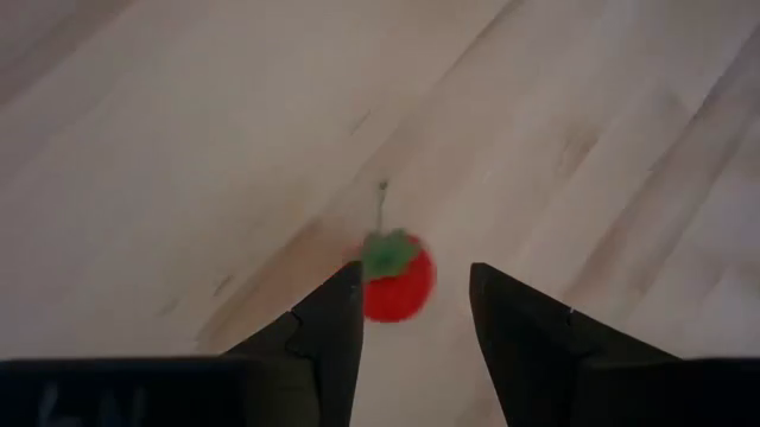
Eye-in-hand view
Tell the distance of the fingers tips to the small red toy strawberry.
1.9 inches
